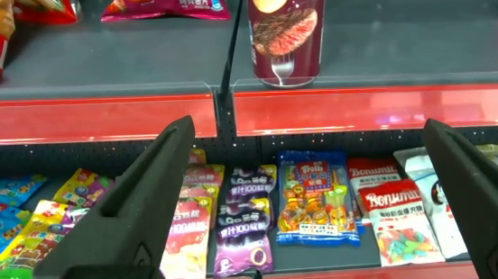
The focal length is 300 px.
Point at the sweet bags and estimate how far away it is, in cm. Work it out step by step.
Position in the image: (310, 190)
Opposite edges: (279, 197), (351, 198)
Apparent size = √((351 − 279)² + (198 − 197)²) = 72 px
Real size ≈ 15.4 cm
Distance = focal length × real size / apparent size = 300 × 15.4 / 72 = 64.2 cm
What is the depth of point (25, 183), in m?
0.703
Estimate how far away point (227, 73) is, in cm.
30.2
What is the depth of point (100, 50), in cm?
33.2
